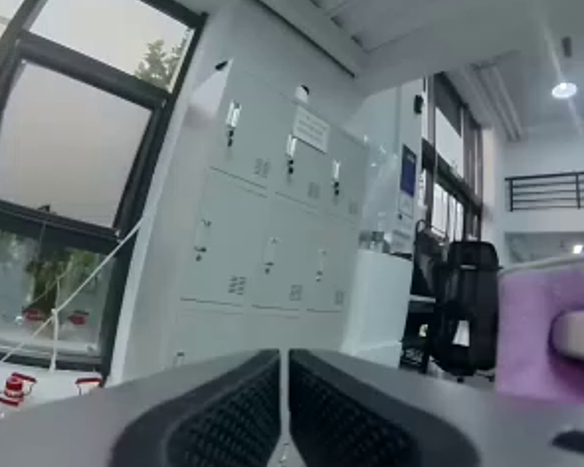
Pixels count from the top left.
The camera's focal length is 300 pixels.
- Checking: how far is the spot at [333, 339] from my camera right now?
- 1.47 m.
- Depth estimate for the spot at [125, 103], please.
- 1.48 m.
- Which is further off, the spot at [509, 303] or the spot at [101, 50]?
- The spot at [101, 50].
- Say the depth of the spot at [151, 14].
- 1.47 m.
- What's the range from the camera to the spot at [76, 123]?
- 1.33 m.
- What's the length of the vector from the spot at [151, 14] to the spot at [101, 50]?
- 0.43 m.
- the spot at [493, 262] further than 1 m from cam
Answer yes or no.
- Yes.
